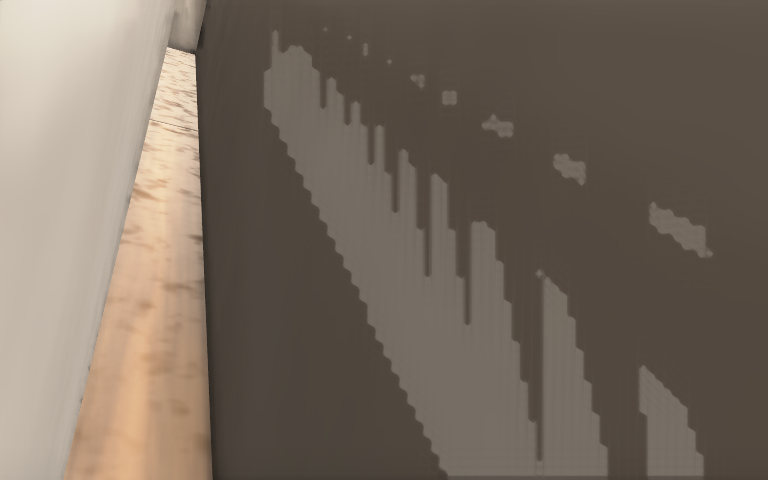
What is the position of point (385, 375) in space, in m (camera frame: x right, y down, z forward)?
(0.001, 0.047, 0.227)

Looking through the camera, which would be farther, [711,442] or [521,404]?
[521,404]

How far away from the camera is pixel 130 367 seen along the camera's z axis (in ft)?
1.91

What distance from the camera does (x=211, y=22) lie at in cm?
178.1

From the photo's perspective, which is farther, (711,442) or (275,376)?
(275,376)

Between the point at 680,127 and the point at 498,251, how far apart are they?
2.43 inches

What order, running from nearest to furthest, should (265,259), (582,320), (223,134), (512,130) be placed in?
(582,320), (512,130), (265,259), (223,134)

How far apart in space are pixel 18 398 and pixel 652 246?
110 millimetres

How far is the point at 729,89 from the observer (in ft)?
0.37

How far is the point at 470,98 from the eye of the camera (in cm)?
20.7

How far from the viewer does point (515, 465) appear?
149mm

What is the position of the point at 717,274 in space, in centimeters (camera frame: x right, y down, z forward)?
(5.4, 0.6, 10.8)

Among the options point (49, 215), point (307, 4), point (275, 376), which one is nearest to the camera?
point (49, 215)

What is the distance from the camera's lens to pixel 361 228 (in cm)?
28.1

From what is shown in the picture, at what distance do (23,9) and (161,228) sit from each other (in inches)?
34.43

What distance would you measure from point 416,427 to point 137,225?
2.467 ft

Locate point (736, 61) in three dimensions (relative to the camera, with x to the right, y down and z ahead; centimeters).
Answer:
(6.0, -3.0, 11.3)

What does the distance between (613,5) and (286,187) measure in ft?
1.04

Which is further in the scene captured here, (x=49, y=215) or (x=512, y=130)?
(x=512, y=130)

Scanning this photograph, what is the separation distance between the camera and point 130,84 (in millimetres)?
247

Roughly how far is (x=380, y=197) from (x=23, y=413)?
0.566 ft

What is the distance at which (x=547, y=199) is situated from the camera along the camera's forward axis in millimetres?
157

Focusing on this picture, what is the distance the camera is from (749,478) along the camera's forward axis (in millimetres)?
96
